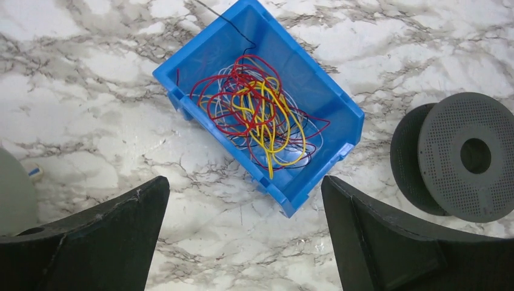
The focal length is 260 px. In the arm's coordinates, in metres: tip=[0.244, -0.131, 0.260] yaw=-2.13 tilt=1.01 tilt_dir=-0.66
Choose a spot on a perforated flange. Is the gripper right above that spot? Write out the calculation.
Perforated flange: pixel (466, 134)
Where the gripper would land: (224, 182)
Gap right in the image ≈ 0.361 m
Gap up in the image ≈ 0.071 m
Image right, in the arm's axes = (cos(yaw), sin(yaw)) = (cos(-2.13), sin(-2.13)) = (-0.531, -0.848)
Image up, in the arm's axes = (-sin(yaw), cos(yaw)) = (0.848, -0.531)
Move = gap right × image right + gap up × image up = 0.361 × (-0.531, -0.848) + 0.071 × (0.848, -0.531) = (-0.131, -0.344) m
Target = tip + move = (0.244, -0.131) + (-0.131, -0.344) = (0.113, -0.475) m
Length of the move = √((-0.131)² + (-0.344)²) = 0.368 m
Lined up (within 0.02 m)? 0.368 ≥ 0.02, so no
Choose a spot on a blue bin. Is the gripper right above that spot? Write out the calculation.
Blue bin: pixel (213, 50)
Where the gripper would land: (224, 182)
Gap right in the image ≈ -0.021 m
Gap up in the image ≈ 0.162 m
Image right, in the arm's axes = (cos(yaw), sin(yaw)) = (cos(-2.13), sin(-2.13)) = (-0.531, -0.848)
Image up, in the arm's axes = (-sin(yaw), cos(yaw)) = (0.848, -0.531)
Move = gap right × image right + gap up × image up = -0.021 × (-0.531, -0.848) + 0.162 × (0.848, -0.531) = (0.149, -0.068) m
Target = tip + move = (0.244, -0.131) + (0.149, -0.068) = (0.393, -0.199) m
Length of the move = √(0.149² + (-0.068)²) = 0.164 m
Lined up (within 0.02 m)? 0.164 ≥ 0.02, so no
